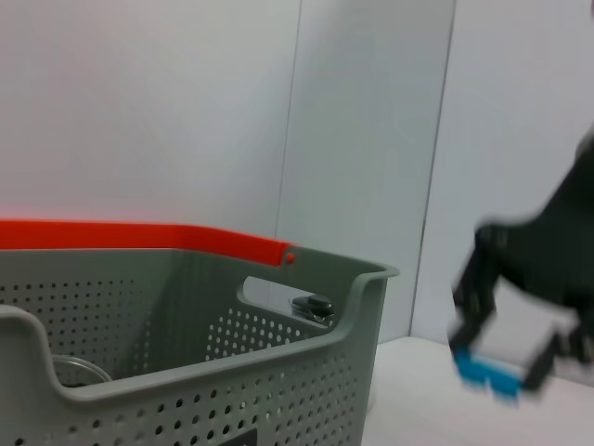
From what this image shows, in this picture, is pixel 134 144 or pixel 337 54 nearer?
pixel 134 144

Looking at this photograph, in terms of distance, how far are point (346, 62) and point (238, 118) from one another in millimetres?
210

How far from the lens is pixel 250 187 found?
0.632 m

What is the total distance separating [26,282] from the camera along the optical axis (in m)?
0.449

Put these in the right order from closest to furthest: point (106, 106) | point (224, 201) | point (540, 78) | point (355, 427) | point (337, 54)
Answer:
point (355, 427) → point (106, 106) → point (224, 201) → point (337, 54) → point (540, 78)

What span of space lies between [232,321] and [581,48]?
67.2 cm

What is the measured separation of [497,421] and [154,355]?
0.396 m

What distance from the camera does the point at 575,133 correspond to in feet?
2.770

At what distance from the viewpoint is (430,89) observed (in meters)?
0.925

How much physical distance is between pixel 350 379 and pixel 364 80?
503 millimetres

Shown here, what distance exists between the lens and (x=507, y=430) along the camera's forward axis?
630 millimetres

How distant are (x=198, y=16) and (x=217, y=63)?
0.048 m

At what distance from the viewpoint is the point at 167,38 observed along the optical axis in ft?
1.709

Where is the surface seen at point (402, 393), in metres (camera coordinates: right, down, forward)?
(0.138, 0.206, 0.703)

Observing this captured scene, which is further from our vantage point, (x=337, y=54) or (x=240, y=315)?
(x=337, y=54)

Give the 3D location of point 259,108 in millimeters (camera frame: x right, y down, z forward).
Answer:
(-35, -131, 626)

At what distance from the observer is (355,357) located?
0.379 m

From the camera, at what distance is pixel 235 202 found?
61.9 centimetres

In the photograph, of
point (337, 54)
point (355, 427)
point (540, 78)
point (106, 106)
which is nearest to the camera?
point (355, 427)

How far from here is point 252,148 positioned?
2.058ft

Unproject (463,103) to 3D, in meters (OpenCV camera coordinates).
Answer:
(0.285, -0.203, 0.939)

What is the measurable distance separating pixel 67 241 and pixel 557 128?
0.720 m

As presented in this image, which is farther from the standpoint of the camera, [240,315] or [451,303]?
[451,303]
